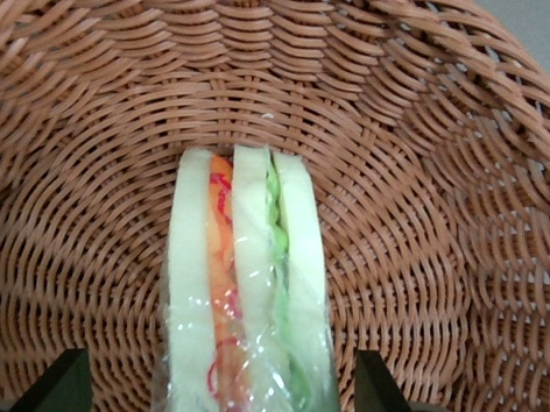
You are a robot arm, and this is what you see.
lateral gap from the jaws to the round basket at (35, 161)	8.3 centimeters to the left.
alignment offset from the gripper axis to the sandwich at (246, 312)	0.8 centimeters to the right, then 2.8 centimeters up.
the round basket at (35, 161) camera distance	19.1 centimeters.
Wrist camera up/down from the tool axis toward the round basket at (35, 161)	Up.
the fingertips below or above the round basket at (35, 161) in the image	Below.
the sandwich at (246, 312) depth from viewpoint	13.3 centimeters.
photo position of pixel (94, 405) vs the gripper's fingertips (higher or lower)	Lower.
